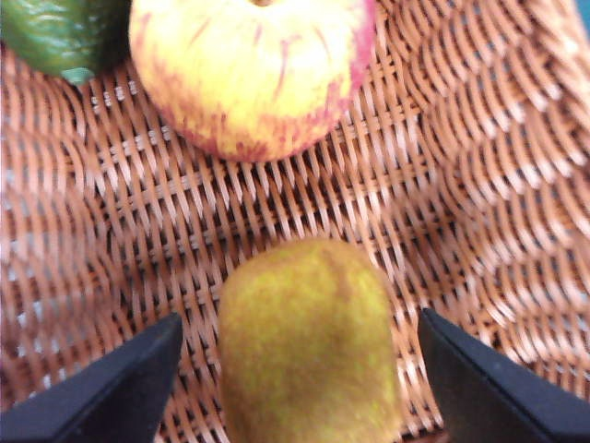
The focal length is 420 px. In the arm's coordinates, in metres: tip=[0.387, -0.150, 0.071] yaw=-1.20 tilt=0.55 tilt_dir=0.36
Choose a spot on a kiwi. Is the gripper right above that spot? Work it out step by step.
Kiwi: at (310, 346)
Going straight down, the gripper lands at: (305, 322)
Error right in the image ≈ 0.001 m
Error up in the image ≈ -0.006 m
Image right, in the arm's axes = (cos(yaw), sin(yaw)) = (cos(-1.20), sin(-1.20)) = (0.362, -0.932)
Image up, in the arm's axes = (-sin(yaw), cos(yaw)) = (0.932, 0.362)
Move = error right * image right + error up * image up = 0.001 * (0.362, -0.932) + (-0.006) * (0.932, 0.362) = (-0.005, -0.003) m
Goal = tip + move = (0.387, -0.150) + (-0.005, -0.003) = (0.382, -0.153) m
Length of the move = sqrt((-0.005)^2 + (-0.003)^2) = 0.006 m
Lined up (within 0.02 m)? 0.006 < 0.02, so yes
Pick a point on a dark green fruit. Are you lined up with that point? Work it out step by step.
Dark green fruit: at (59, 38)
Going straight down, the gripper lands at: (305, 322)
Error right in the image ≈ -0.076 m
Error up in the image ≈ 0.086 m
Image right, in the arm's axes = (cos(yaw), sin(yaw)) = (cos(-1.20), sin(-1.20)) = (0.362, -0.932)
Image up, in the arm's axes = (-sin(yaw), cos(yaw)) = (0.932, 0.362)
Move = error right * image right + error up * image up = -0.076 * (0.362, -0.932) + 0.086 * (0.932, 0.362) = (0.053, 0.102) m
Goal = tip + move = (0.387, -0.150) + (0.053, 0.102) = (0.440, -0.048) m
Length of the move = sqrt(0.053^2 + 0.102^2) = 0.115 m
Lined up (within 0.02 m)? 0.115 >= 0.02, so no
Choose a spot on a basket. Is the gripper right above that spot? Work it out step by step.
Basket: at (461, 184)
Going straight down, the gripper lands at: (305, 322)
Error right in the image ≈ 0.060 m
Error up in the image ≈ 0.050 m
Image right, in the arm's axes = (cos(yaw), sin(yaw)) = (cos(-1.20), sin(-1.20)) = (0.362, -0.932)
Image up, in the arm's axes = (-sin(yaw), cos(yaw)) = (0.932, 0.362)
Move = error right * image right + error up * image up = 0.060 * (0.362, -0.932) + 0.050 * (0.932, 0.362) = (0.068, -0.038) m
Goal = tip + move = (0.387, -0.150) + (0.068, -0.038) = (0.455, -0.188) m
Length of the move = sqrt(0.068^2 + (-0.038)^2) = 0.078 m
Lined up (within 0.02 m)? 0.078 >= 0.02, so no
